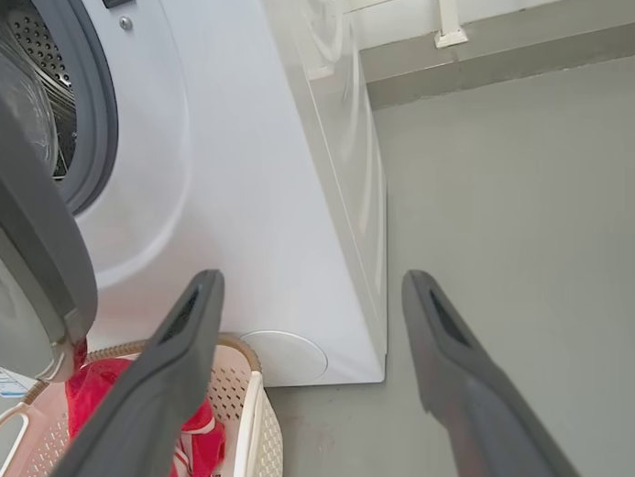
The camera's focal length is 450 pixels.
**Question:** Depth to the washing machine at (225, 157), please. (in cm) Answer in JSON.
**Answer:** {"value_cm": 35.6}

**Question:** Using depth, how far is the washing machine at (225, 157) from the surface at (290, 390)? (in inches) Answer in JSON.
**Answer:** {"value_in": 13.9}

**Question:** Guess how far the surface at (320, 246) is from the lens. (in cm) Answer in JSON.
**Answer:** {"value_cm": 40.7}

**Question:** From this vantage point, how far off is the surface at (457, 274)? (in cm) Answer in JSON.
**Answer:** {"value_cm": 66.8}

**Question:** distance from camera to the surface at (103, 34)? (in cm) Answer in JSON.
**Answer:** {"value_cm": 32.4}

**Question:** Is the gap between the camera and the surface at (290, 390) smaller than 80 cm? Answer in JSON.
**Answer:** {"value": true}

